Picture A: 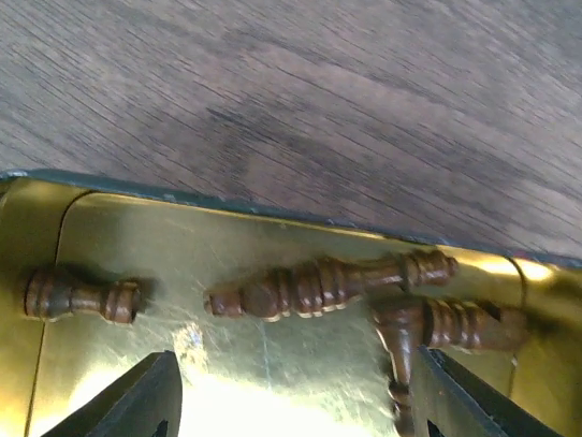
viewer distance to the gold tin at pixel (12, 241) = 4.6 inches
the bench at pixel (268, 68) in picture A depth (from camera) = 6.2 inches
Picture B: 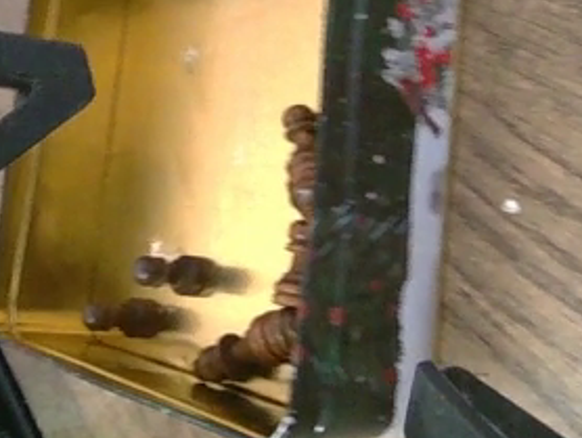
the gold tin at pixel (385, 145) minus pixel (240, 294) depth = -2.8 inches
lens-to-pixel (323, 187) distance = 8.1 inches
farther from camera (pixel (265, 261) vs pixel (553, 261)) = pixel (265, 261)
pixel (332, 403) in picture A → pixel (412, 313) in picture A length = 1.8 inches
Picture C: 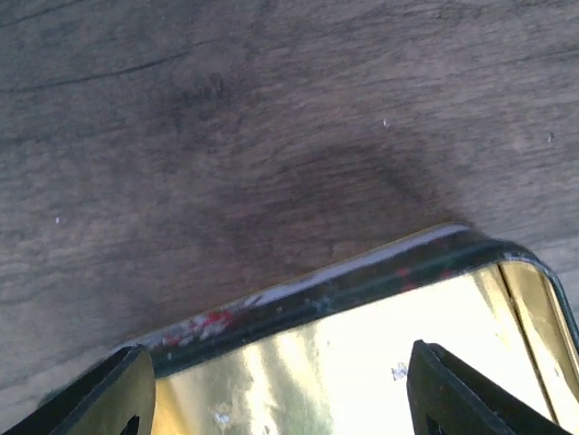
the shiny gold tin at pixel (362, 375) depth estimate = 6.9 inches
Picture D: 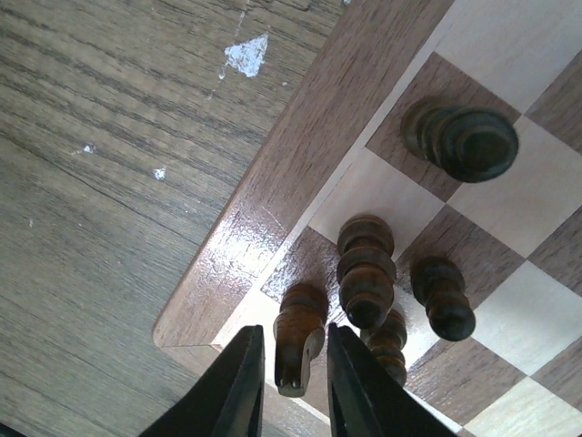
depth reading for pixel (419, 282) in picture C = 5.9 inches
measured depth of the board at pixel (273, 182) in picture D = 4.5 inches
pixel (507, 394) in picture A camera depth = 6.1 inches
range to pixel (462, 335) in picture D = 3.5 inches
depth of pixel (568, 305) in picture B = 8.7 inches
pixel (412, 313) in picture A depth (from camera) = 5.4 inches
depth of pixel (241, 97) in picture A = 6.1 inches
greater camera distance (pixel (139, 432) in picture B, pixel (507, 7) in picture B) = pixel (139, 432) in picture B
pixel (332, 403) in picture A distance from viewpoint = 6.0 inches
